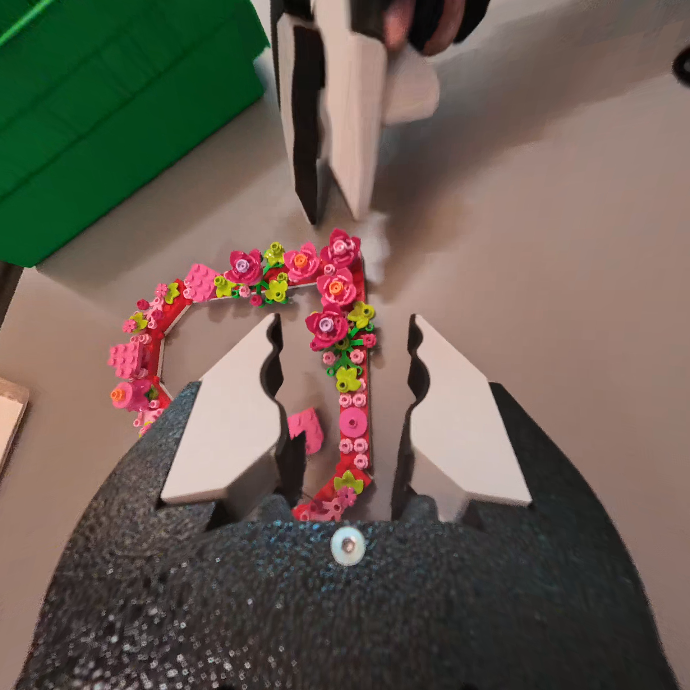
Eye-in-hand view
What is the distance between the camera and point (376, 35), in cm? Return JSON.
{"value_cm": 11.0}
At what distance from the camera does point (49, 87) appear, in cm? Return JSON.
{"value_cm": 17.5}
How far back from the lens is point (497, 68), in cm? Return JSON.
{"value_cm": 19.4}
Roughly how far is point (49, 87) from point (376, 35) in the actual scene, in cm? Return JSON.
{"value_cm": 20.5}
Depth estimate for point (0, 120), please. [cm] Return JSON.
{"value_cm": 17.7}
